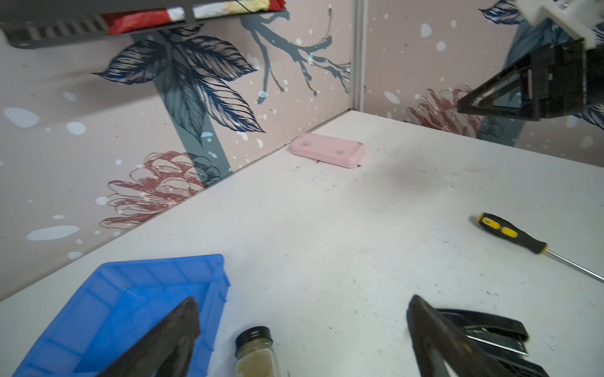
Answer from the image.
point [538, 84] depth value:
20.7 cm
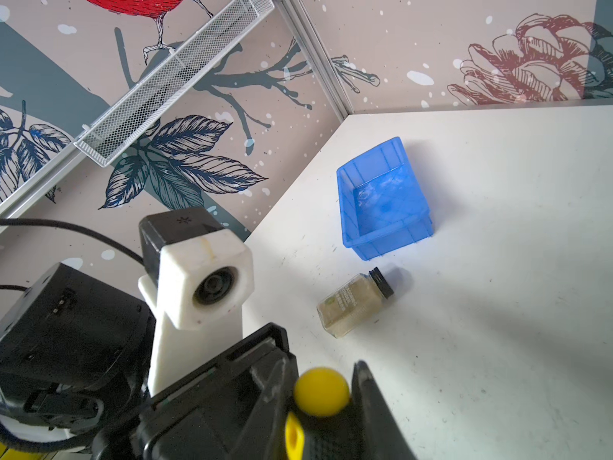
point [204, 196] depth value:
67.9 cm
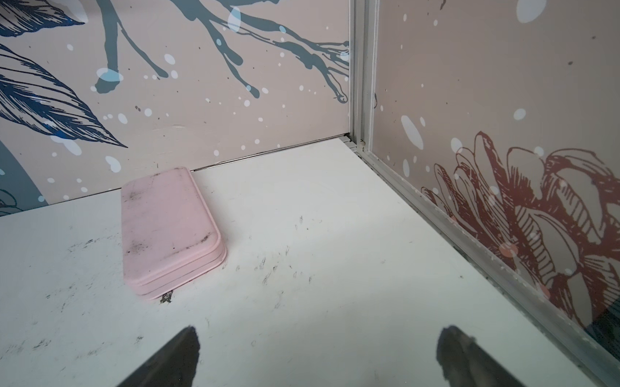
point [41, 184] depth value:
41.3 cm
